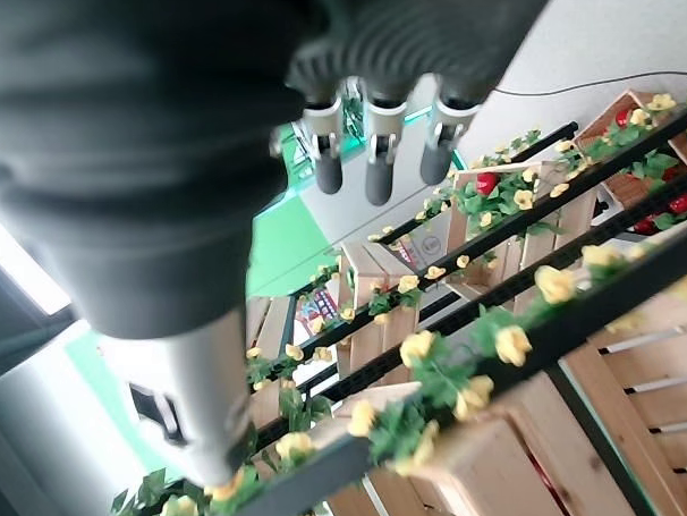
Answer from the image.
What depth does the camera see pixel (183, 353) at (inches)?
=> Depth: 2.5 in.
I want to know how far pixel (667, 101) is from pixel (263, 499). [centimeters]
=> About 141.6 cm.
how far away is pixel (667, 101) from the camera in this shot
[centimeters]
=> That's 106.6 cm.
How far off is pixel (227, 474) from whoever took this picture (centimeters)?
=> It's about 8.4 cm away.
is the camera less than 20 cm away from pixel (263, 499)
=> No
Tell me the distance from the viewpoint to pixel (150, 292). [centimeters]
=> Looks like 5.6 cm.
